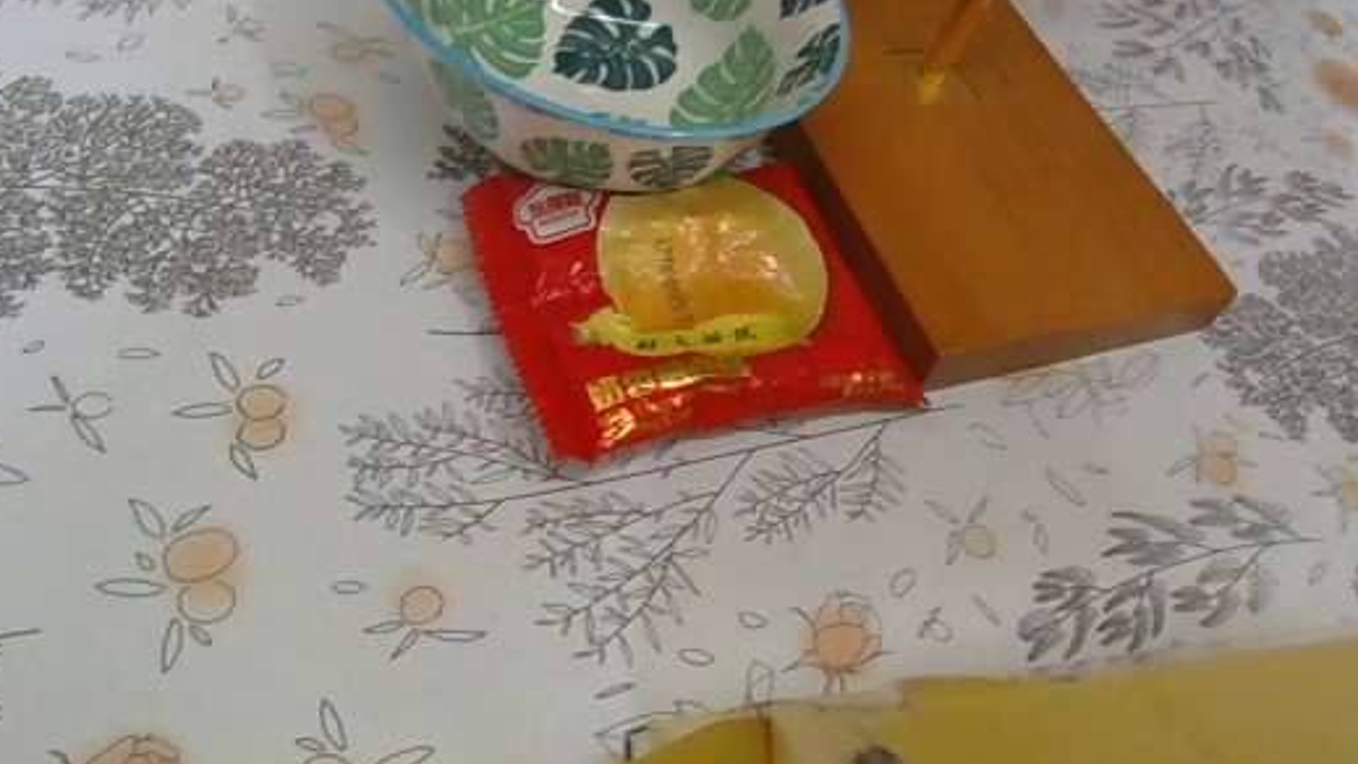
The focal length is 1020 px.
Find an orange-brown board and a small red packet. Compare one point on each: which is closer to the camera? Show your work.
Orange-brown board: pixel (1008, 239), depth ~ 29.9 cm
Small red packet: pixel (699, 307), depth ~ 25.4 cm
Comparison: 25.4 < 29.9
Closer to the camera: small red packet
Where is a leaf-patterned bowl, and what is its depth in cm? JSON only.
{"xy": [618, 19], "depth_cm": 30.8}
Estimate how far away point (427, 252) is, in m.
0.256
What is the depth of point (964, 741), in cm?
21.6
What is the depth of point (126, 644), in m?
0.185
